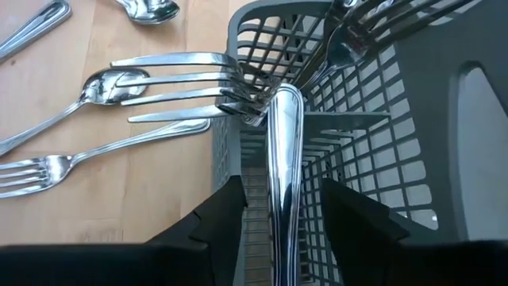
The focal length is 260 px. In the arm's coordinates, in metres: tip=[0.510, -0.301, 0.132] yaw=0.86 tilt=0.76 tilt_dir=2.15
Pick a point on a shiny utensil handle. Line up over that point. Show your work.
Shiny utensil handle: pixel (283, 170)
Where the gripper would land: (280, 188)
Gap right in the picture ≈ -0.002 m
Gap up in the picture ≈ 0.005 m
Picture right, in the arm's axes = (cos(yaw), sin(yaw)) = (cos(0.86), sin(0.86)) = (0.652, 0.758)
Picture up, in the arm's axes = (-sin(yaw), cos(yaw)) = (-0.758, 0.652)
Move = gap right × picture right + gap up × picture up = -0.002 × (0.652, 0.758) + 0.005 × (-0.758, 0.652) = (-0.005, 0.002) m
Goal = tip + move = (0.510, -0.301) + (-0.005, 0.002) = (0.505, -0.299) m
Length of the move = √((-0.005)² + 0.002²) = 0.005 m
Lined up before moving (within 0.02 m)? 0.005 < 0.02, so yes
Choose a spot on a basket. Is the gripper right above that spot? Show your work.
Basket: pixel (432, 103)
Where the gripper would land: (280, 188)
Gap right in the picture ≈ 0.064 m
Gap up in the picture ≈ 0.036 m
Picture right, in the arm's axes = (cos(yaw), sin(yaw)) = (cos(0.86), sin(0.86)) = (0.652, 0.758)
Picture up, in the arm's axes = (-sin(yaw), cos(yaw)) = (-0.758, 0.652)
Move = gap right × picture right + gap up × picture up = 0.064 × (0.652, 0.758) + 0.036 × (-0.758, 0.652) = (0.014, 0.072) m
Goal = tip + move = (0.510, -0.301) + (0.014, 0.072) = (0.524, -0.229) m
Length of the move = √(0.014² + 0.072²) = 0.073 m
Lined up (within 0.02 m)? 0.073 ≥ 0.02, so no
